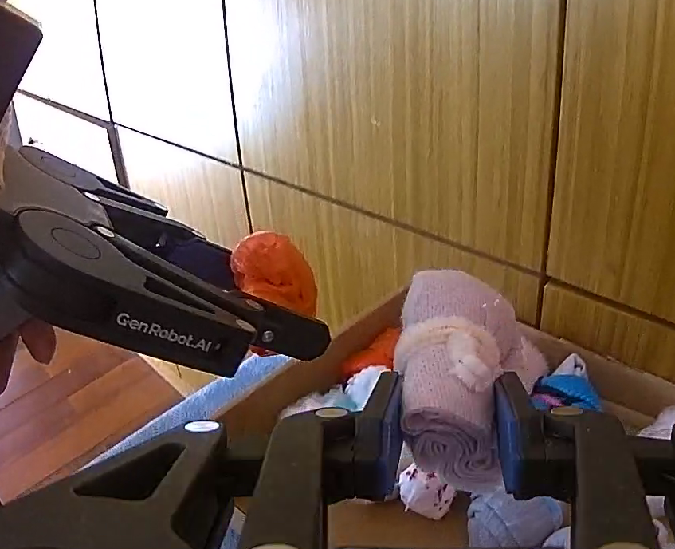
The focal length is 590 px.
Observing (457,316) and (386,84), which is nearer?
(457,316)

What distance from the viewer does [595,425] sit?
0.279ft

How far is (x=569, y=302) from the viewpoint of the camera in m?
0.36

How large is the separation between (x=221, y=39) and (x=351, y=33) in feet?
0.56

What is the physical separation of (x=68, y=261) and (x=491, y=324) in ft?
0.36

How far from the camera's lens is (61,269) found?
0.468ft

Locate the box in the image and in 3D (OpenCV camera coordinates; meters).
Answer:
(611, 369), at (0.173, 0.062, 0.347)

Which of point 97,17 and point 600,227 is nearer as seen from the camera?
point 600,227

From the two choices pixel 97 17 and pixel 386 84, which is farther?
pixel 97 17

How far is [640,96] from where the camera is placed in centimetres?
27.1

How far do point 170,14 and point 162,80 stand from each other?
0.08 meters

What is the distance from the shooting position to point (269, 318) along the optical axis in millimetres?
199

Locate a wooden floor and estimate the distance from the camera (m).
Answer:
(53, 400), 1.222 m

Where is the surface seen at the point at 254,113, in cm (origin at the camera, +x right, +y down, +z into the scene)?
(-7.9, -14.4, 52.3)

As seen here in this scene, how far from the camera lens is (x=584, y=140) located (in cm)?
30.7

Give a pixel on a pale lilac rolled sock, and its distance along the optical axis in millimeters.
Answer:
(452, 392), 119 millimeters

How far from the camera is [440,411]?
0.12 metres

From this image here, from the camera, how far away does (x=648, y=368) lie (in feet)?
1.09

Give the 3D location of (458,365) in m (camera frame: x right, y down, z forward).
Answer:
(0.025, 0.020, 0.124)

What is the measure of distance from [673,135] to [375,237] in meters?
0.25
